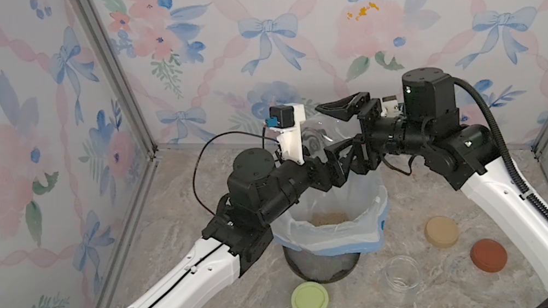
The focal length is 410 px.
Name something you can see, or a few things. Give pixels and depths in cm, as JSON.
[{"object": "green lid jar", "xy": [309, 302], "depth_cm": 85.8}, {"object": "glass jar with rice", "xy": [404, 273], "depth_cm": 97.1}]
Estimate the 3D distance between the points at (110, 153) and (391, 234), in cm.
76.1
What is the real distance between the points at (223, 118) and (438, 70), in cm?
76.6
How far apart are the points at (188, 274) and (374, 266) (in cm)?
56.6
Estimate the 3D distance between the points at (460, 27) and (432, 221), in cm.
48.2
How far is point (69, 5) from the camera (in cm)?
88.7
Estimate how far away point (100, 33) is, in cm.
95.7
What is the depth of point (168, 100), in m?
1.139
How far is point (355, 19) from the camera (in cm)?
96.8
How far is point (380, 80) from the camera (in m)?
1.091
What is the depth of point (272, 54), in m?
1.036
